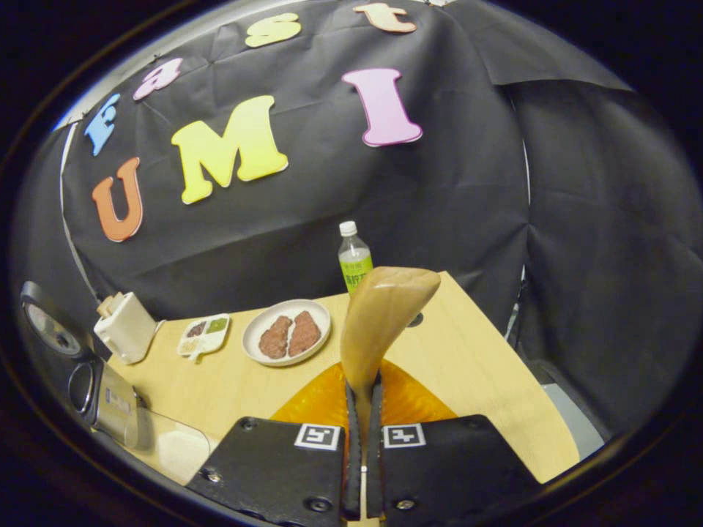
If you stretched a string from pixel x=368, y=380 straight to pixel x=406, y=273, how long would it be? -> 0.065 metres.
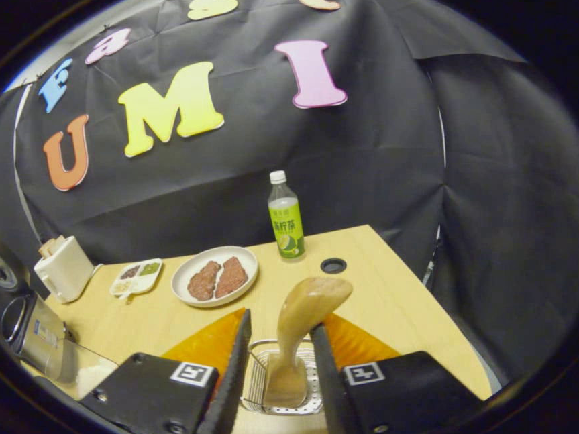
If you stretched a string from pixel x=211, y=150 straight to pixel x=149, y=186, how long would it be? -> 0.245 metres.
